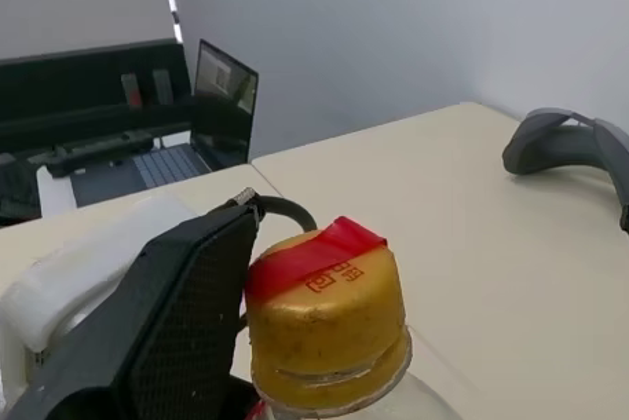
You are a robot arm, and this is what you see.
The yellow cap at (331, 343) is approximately 2.9cm in width.
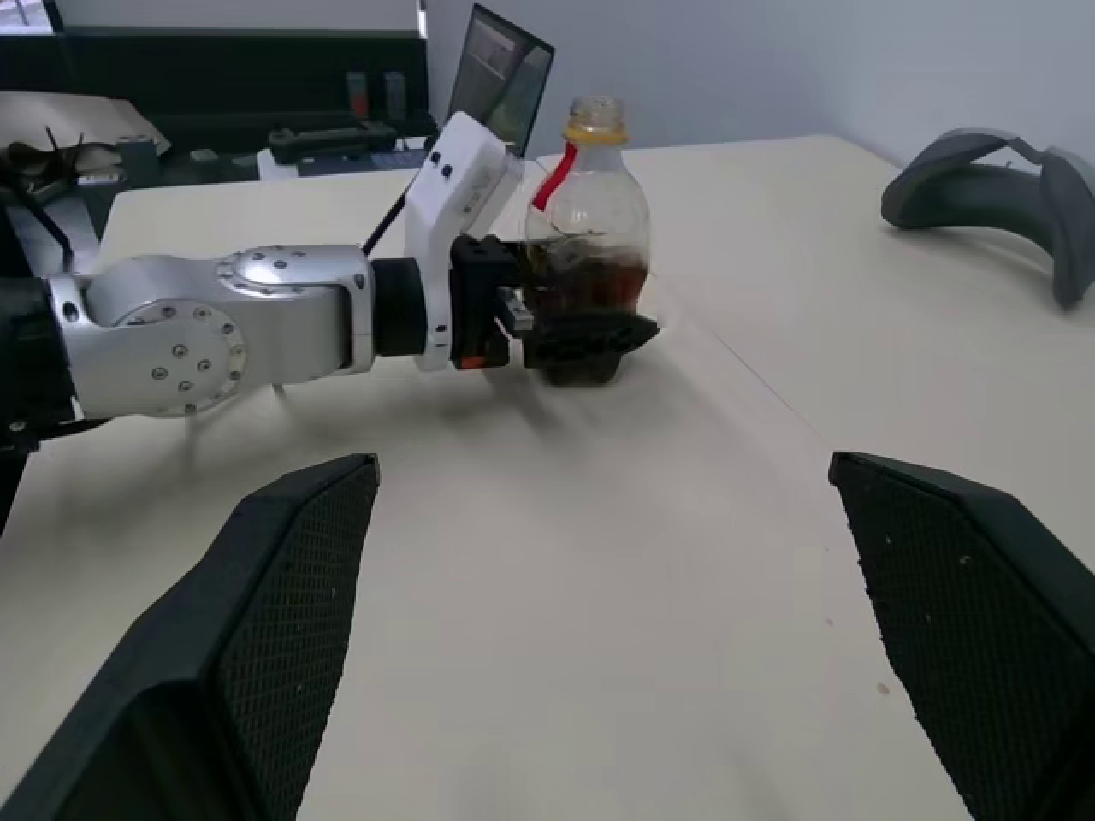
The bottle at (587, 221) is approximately 6.3cm in width.
